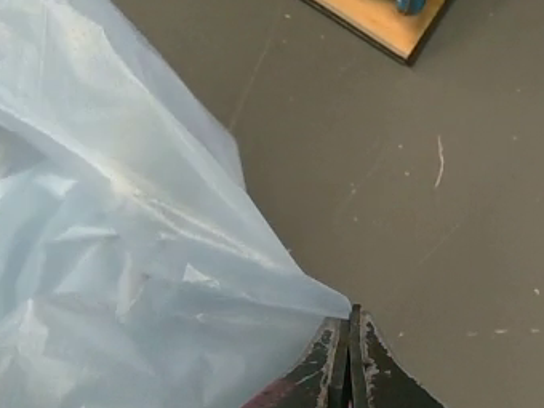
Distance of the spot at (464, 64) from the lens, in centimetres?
The camera is 48.3 cm from the spot at (464, 64).

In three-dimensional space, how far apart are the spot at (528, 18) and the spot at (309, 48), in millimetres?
Estimated: 186 mm.

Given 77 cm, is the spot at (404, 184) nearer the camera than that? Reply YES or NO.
YES

